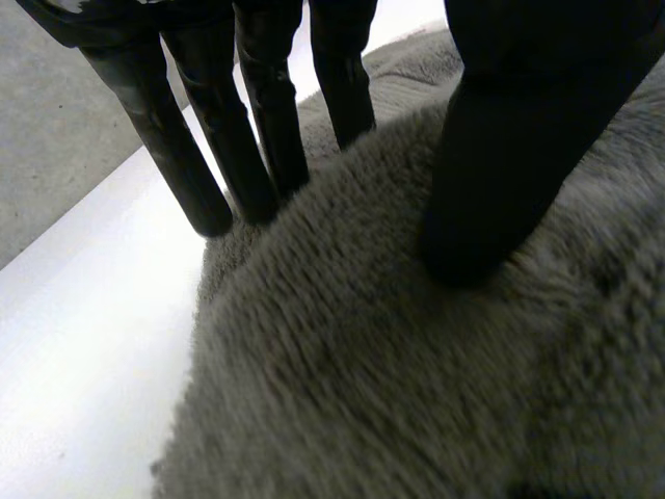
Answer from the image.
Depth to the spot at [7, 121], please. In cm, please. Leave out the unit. 43.8
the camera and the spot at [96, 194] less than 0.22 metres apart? nope
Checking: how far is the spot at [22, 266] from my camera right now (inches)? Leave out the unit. 16.7
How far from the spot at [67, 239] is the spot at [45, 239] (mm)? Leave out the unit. 62
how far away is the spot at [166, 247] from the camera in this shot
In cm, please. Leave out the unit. 31.0
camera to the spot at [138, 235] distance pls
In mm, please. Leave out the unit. 339
